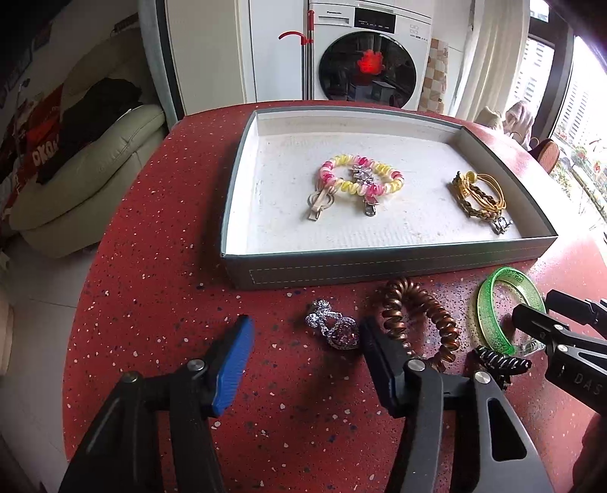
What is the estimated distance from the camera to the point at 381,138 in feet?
0.82

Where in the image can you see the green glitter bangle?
[501,307]

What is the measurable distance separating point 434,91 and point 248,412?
1.49 metres

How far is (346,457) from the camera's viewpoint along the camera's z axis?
3.36 inches

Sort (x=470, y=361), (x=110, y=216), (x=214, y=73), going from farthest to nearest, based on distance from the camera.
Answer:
(x=110, y=216) > (x=214, y=73) > (x=470, y=361)

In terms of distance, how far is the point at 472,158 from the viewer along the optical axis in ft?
0.78

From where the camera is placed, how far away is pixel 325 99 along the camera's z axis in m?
0.96

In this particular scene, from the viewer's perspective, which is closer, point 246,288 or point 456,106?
point 246,288

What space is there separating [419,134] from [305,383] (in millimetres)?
316

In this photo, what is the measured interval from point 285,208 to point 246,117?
231 mm

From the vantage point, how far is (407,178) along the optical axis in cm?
20.2

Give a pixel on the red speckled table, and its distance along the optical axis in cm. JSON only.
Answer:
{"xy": [151, 265], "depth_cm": 15.3}

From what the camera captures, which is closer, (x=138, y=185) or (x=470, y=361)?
(x=470, y=361)

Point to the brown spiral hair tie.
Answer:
(421, 318)

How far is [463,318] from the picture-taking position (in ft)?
0.41

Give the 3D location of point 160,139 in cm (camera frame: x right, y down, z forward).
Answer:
(-61.6, -50.9, 75.7)

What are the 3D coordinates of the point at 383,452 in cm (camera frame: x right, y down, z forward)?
(4.0, 10.0, 8.5)

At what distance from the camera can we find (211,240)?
0.17 m

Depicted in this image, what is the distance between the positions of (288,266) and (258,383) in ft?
0.21

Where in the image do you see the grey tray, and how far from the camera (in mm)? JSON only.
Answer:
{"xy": [379, 265], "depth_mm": 126}

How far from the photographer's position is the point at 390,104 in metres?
0.97

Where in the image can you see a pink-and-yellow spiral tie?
(360,178)

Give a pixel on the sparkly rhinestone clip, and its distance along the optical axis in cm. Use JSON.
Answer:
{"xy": [334, 328], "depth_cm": 12.5}
